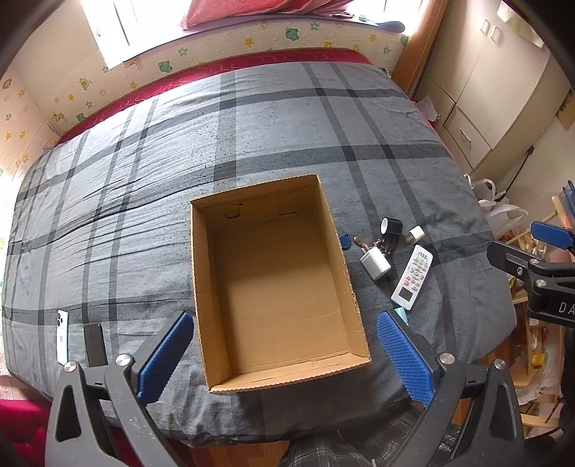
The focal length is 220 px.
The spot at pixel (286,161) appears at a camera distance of 498 millimetres.
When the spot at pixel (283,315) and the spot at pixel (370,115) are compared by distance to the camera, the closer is the spot at pixel (283,315).
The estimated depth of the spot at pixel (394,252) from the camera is 409 millimetres.
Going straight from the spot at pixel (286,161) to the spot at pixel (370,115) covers 337 millimetres.
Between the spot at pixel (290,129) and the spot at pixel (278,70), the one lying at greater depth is the spot at pixel (278,70).
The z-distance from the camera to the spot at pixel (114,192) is 506 millimetres.
